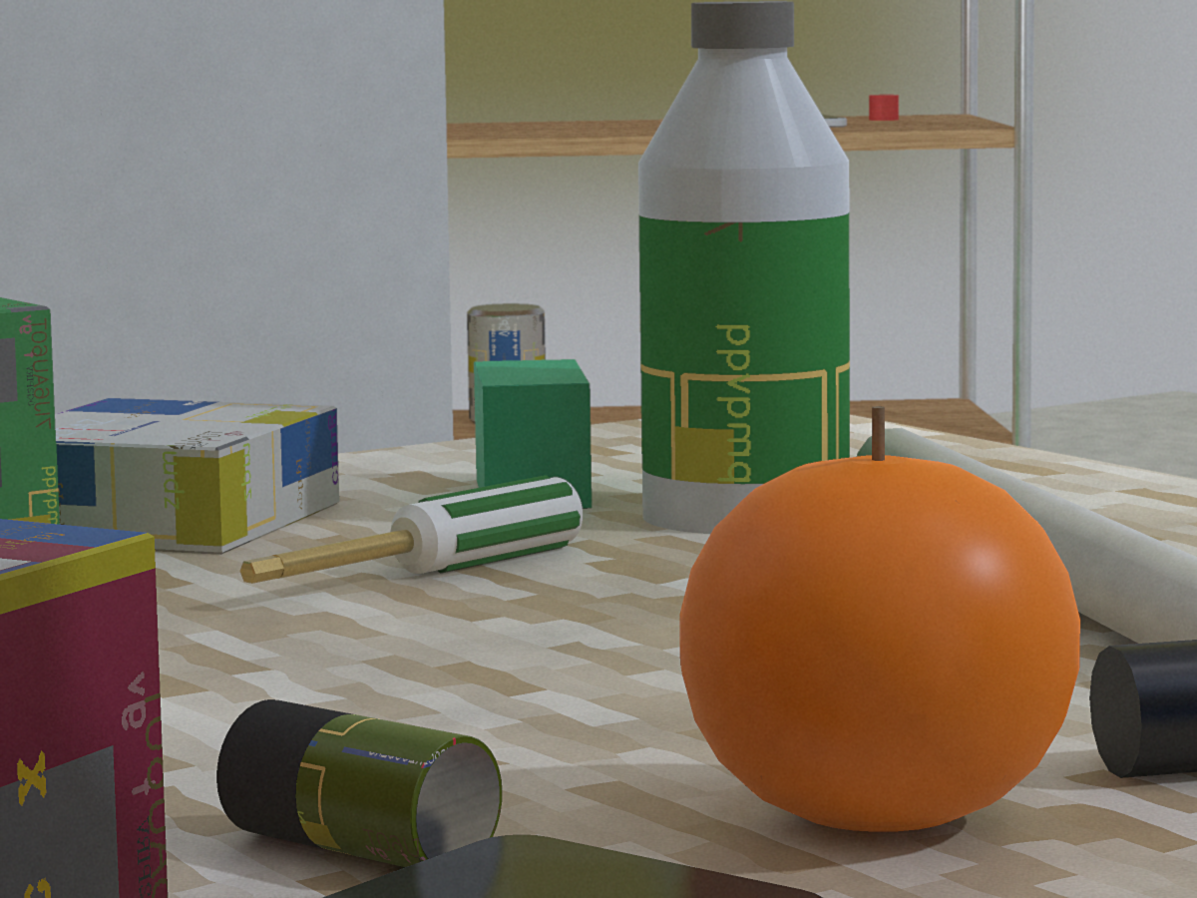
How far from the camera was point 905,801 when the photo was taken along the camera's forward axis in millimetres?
572

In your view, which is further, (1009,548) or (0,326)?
(0,326)

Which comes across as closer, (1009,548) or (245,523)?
(1009,548)

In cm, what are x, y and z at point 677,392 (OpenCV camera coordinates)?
(2.3, -1.6, 90.0)

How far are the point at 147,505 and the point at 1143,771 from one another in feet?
1.168

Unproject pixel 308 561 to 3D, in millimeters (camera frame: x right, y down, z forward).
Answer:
(-76, 29, 813)

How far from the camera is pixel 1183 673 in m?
0.623

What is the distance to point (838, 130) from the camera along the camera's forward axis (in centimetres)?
278.7

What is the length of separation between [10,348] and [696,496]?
0.204 m

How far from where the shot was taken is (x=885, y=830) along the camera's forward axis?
586mm

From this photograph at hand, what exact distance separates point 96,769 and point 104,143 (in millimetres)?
787

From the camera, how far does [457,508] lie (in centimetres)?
84.6

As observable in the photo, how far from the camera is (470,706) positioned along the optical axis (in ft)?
2.292

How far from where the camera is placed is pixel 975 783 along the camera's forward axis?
573 mm

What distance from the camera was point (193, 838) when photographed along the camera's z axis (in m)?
0.597

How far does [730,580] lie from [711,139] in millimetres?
331

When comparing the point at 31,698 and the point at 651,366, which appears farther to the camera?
the point at 651,366
